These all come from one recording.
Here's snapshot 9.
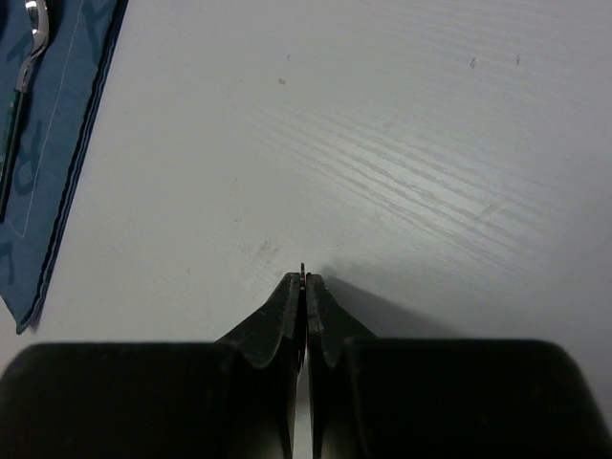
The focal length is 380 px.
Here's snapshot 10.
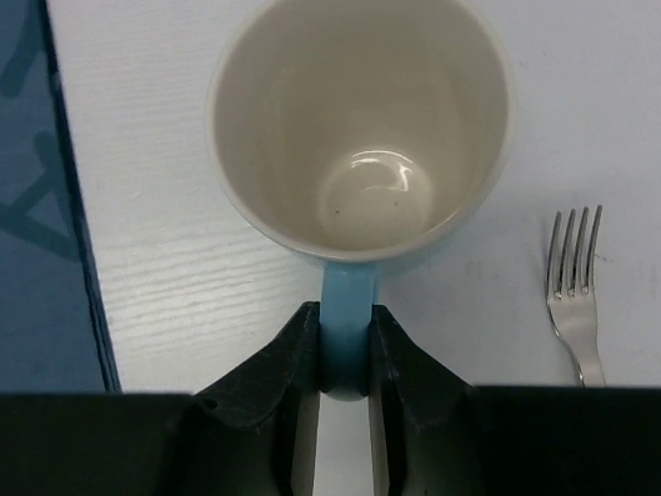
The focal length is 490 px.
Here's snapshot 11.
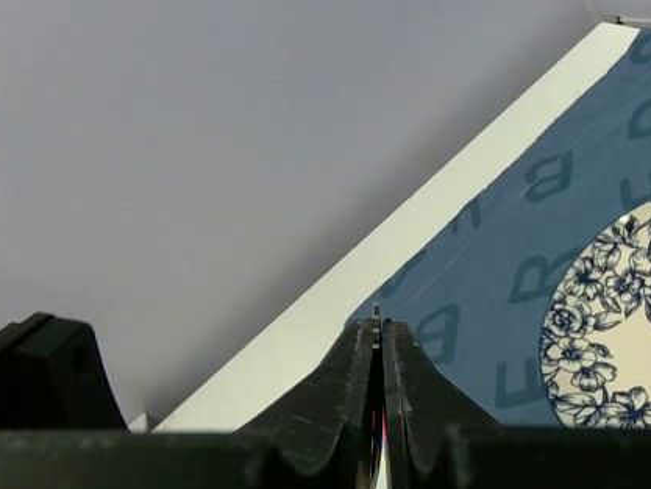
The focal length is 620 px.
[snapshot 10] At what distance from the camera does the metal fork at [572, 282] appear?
about 23.6 centimetres
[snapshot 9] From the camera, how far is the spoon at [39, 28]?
about 27.6 centimetres
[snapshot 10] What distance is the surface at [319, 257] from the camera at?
about 13.1 centimetres
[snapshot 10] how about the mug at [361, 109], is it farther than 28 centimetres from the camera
no
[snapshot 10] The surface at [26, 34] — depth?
about 22.9 centimetres
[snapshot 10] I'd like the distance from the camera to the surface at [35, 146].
about 22.6 centimetres
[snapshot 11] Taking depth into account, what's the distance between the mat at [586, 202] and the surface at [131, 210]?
about 45.4 centimetres
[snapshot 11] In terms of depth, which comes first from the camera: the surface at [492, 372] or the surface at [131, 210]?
the surface at [492, 372]
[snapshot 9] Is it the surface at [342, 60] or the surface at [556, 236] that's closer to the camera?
the surface at [556, 236]
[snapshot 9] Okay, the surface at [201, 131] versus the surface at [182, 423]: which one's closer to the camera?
the surface at [182, 423]
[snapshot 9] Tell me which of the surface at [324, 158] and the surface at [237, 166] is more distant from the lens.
the surface at [237, 166]
